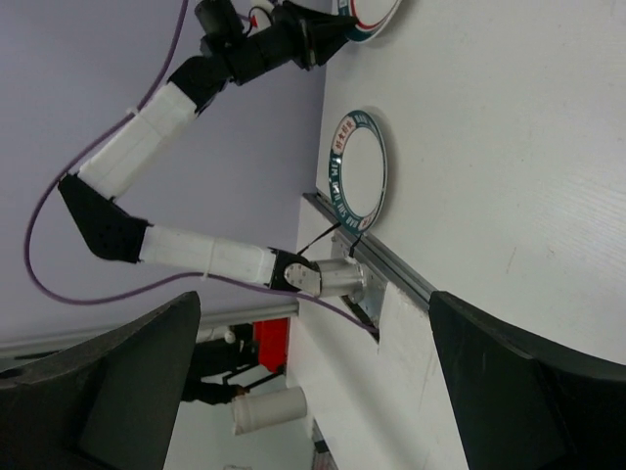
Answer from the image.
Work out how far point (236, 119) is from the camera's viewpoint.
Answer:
approximately 78.6 cm
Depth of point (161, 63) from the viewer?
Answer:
approximately 69.7 cm
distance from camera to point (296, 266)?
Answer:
approximately 58.7 cm
